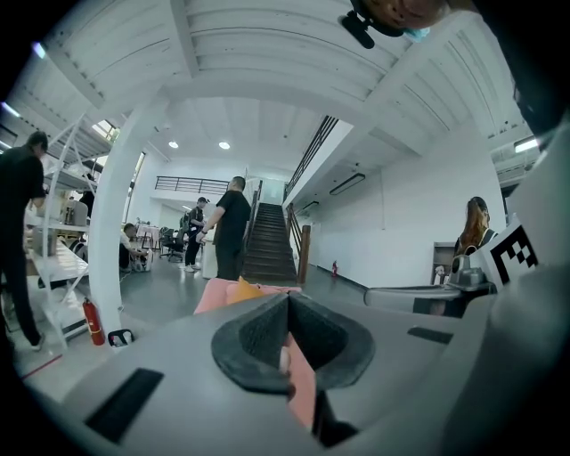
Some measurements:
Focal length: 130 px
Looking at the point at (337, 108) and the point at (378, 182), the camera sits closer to the point at (337, 108).
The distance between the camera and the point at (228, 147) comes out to 5.54 m.
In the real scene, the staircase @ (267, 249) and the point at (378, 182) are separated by 3.10 m, point to point.
